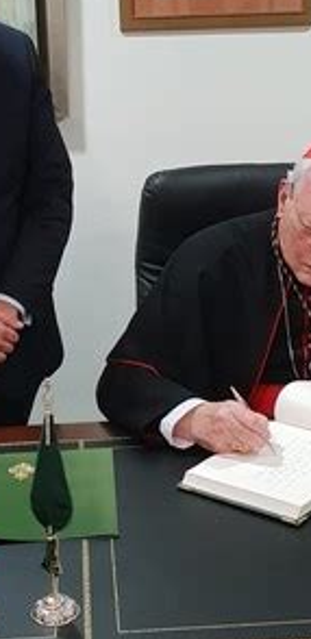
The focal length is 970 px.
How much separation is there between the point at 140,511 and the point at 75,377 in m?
1.39

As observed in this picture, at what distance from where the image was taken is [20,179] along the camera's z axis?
185 centimetres

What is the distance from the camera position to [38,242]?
1838 mm

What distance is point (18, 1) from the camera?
7.66 ft

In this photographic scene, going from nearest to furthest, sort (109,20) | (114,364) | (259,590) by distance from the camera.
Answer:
1. (259,590)
2. (114,364)
3. (109,20)

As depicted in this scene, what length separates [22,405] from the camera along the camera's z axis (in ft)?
6.45

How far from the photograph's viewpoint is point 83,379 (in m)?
2.75

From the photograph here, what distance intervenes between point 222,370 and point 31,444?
0.39m

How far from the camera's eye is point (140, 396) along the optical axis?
1.60 meters

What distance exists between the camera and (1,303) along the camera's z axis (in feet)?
5.76

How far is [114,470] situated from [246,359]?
0.39 metres

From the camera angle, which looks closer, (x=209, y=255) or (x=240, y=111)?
(x=209, y=255)

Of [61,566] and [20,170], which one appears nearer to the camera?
[61,566]

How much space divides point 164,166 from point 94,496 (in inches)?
53.0

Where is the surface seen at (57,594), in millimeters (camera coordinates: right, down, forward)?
(-116, 319, 1179)

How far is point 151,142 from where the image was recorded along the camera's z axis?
254cm

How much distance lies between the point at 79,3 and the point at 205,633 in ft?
5.67

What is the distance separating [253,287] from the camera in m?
1.78

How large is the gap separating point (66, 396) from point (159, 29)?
1.05 meters

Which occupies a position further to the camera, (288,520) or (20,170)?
(20,170)

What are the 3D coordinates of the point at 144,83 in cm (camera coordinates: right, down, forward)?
(-3, -62, 249)

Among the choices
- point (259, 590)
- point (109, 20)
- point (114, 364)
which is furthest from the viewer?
point (109, 20)

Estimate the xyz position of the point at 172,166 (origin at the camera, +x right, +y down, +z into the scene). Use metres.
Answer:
(0.05, -0.41, 2.56)
